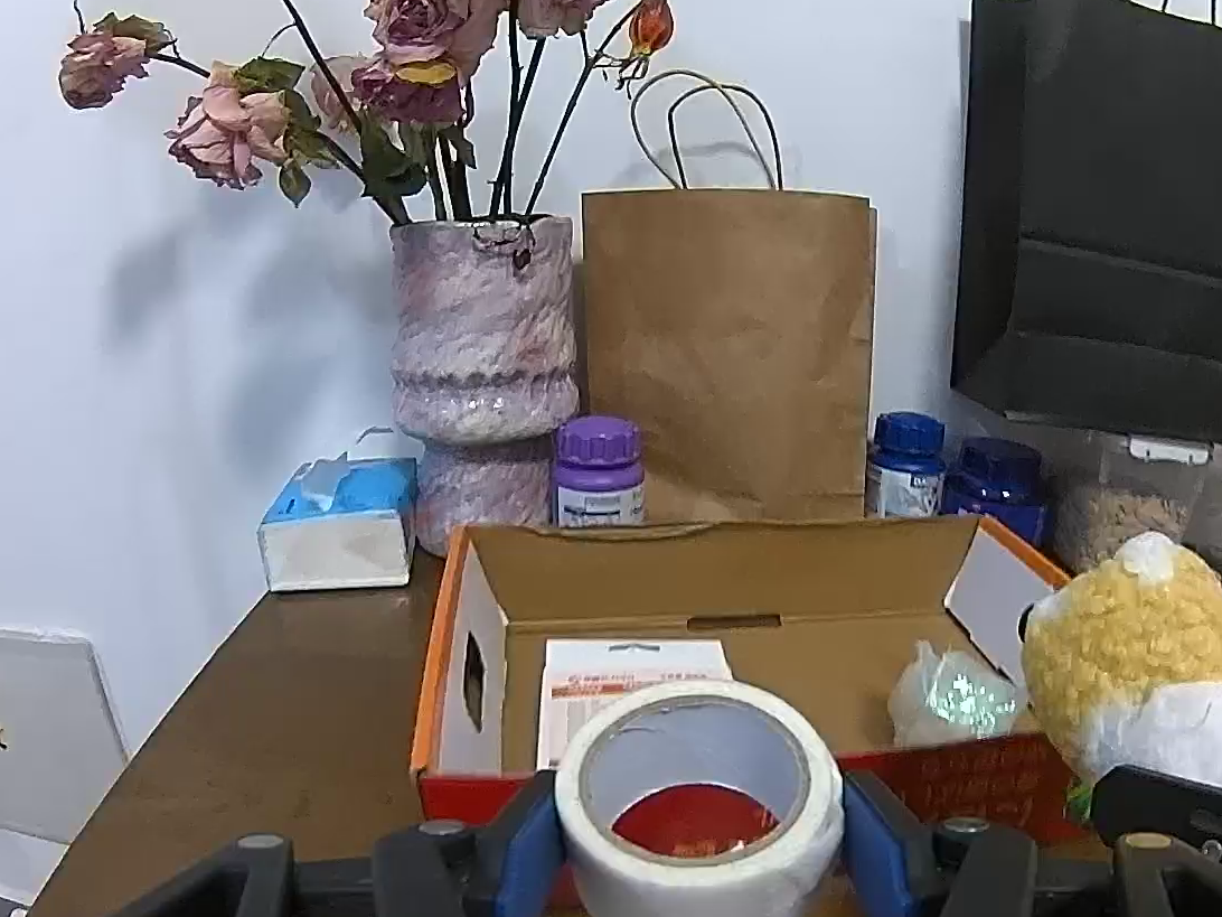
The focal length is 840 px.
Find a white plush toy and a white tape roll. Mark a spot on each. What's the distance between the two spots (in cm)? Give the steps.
White plush toy: pixel (1145, 668), depth ≈ 17.0 cm
White tape roll: pixel (671, 735), depth ≈ 16.0 cm
Offset in the image plane ≈ 10.6 cm
Depth offset = 17.0 − 16.0 = 1.0 cm
Total distance = √(offset in the image plane² + depth offset²) = √(10.6² + 1.0²) = 10.6 cm
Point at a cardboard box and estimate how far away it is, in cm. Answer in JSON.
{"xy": [821, 613], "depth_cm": 52.8}
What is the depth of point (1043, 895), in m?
0.10
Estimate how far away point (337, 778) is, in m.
0.36
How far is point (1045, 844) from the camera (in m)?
0.34
